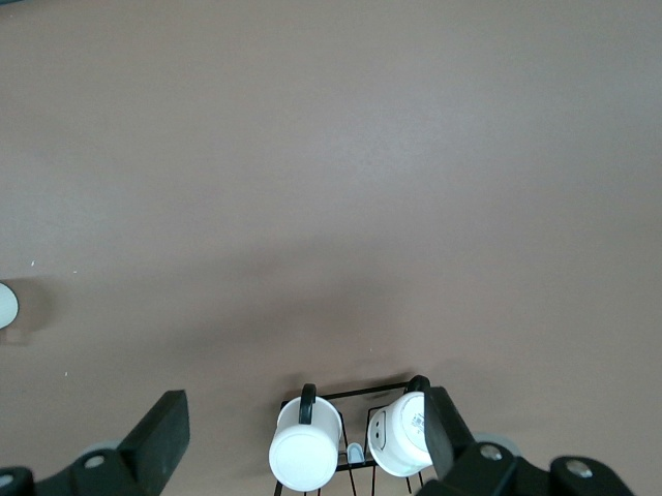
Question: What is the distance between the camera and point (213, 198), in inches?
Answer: 24

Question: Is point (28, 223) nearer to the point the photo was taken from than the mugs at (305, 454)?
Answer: no

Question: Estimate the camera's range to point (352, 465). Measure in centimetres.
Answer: 64

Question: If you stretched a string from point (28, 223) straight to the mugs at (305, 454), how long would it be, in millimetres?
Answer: 538

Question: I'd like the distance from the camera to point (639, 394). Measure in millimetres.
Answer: 632

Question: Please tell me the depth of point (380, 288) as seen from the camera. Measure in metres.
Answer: 0.62

